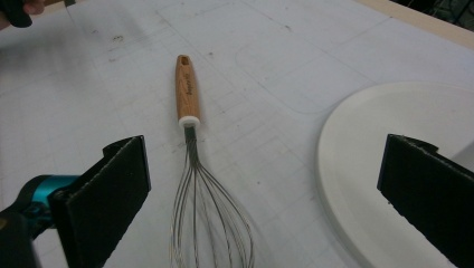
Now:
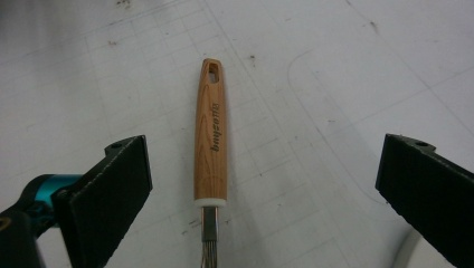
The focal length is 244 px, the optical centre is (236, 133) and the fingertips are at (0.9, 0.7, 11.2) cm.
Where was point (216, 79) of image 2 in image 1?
[187, 63]
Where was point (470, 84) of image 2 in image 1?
[350, 47]
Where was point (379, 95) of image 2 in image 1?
[296, 60]
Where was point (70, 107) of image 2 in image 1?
[84, 99]
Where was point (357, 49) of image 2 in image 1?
[278, 40]
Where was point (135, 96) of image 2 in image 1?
[131, 85]
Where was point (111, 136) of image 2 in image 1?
[116, 109]
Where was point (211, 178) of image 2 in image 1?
[188, 107]
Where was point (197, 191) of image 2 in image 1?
[179, 115]
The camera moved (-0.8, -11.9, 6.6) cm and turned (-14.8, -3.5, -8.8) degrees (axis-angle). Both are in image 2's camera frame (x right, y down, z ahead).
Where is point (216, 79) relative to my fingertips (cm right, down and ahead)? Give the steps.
In image 1: (187, 63)
Lens distortion: small
Corrected for the turn = (187, 63) rotated by (14.8, 3.5, 8.8) degrees = (215, -18)
Disparity in y = -18 - 79 = -97 px
Pixels from centre = -18 - 133 = -151 px
Depth = (focal length * move down - pixels from centre * move ahead) / disparity = (244 * (-11.9) - (-151) * 6.6) / (-97) = (-2903.6 - (-996.6)) / (-97) = -1907 / (-97) = 19.7 cm
Right of the camera = (x - centre x) * depth / focal length = (216 - 236) * 19.7 / 244 = -1.6 cm
Down from the camera = (y - centre y) * depth / focal length = (79 - 133) * 19.7 / 244 = -4.4 cm
From the fingertips = (right, down, depth) - fingertips = (-1.6, -4.4, 19.7) - (0.9, 0.7, 11.2) = (-2.5, -5.1, 8.5) cm
Is that point where the fingertips would close? no
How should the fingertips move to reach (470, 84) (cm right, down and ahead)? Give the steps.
In image 1: (350, 47)
Lens distortion: small
Corrected for the turn = (350, 47) rotated by (14.8, 3.5, 8.8) degrees = (405, -13)
Disparity in y = -13 - 84 = -97 px
Pixels from centre = -13 - 133 = -146 px
Depth = (focal length * move down - pixels from centre * move ahead) / disparity = (244 * (-11.9) - (-146) * 6.6) / (-97) = (-2903.6 - (-963.6)) / (-97) = -1940 / (-97) = 20.0 cm
Right of the camera = (x - centre x) * depth / focal length = (470 - 236) * 20.0 / 244 = 19.2 cm
Down from the camera = (y - centre y) * depth / focal length = (84 - 133) * 20.0 / 244 = -4.0 cm
From the fingertips = (right, down, depth) - fingertips = (19.2, -4.0, 20.0) - (0.9, 0.7, 11.2) = (18.3, -4.7, 8.8) cm
Is that point where the fingertips would close? no
